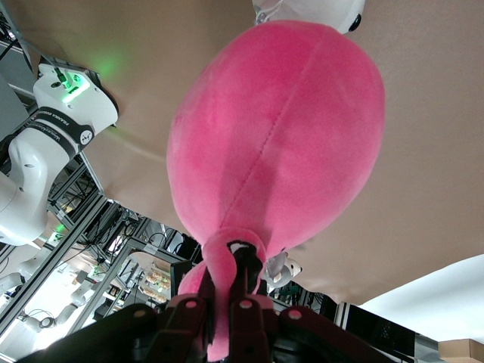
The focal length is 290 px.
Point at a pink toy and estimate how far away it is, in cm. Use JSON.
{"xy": [280, 135], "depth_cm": 14.8}
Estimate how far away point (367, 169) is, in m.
0.167
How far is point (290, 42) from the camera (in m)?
0.158
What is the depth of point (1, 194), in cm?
58.2
